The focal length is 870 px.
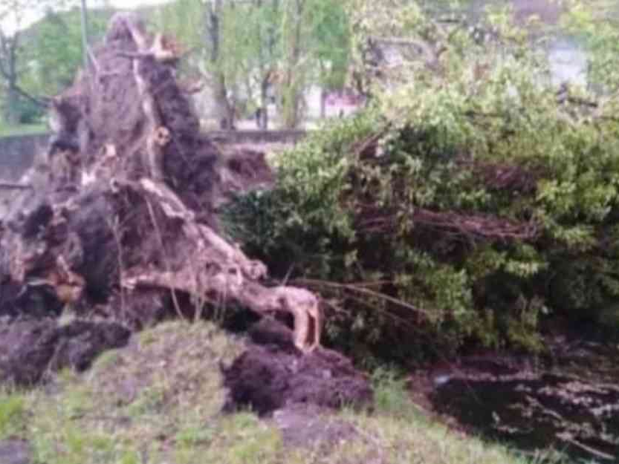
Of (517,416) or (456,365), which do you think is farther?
(456,365)

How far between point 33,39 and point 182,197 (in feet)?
41.1

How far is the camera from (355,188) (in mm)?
8313

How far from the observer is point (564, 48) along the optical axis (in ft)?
55.1

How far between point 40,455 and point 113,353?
1255 millimetres

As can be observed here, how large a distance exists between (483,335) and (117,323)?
15.0 feet

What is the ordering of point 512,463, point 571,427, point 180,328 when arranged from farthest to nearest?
point 571,427 → point 180,328 → point 512,463

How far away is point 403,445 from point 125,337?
7.07 feet

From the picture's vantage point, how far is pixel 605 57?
36.3 feet

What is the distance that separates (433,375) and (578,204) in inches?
106

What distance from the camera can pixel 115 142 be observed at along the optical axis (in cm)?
726

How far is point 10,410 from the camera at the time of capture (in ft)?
15.2

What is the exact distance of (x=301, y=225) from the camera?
7.96m

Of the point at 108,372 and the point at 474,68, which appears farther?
the point at 474,68

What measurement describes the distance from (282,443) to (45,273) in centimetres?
337

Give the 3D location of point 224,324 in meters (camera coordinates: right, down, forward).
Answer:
(-0.62, 0.68, 6.36)

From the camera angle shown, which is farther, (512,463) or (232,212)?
(232,212)

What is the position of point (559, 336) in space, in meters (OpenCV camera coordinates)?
(2.94, 1.23, 10.17)

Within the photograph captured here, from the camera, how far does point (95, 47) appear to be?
26.7ft

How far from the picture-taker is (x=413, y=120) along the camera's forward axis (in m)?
8.30

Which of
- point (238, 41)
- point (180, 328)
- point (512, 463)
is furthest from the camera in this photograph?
point (238, 41)

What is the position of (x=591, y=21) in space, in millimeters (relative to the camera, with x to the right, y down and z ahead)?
(4182, -3134, 12847)

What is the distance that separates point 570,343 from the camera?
32.6ft
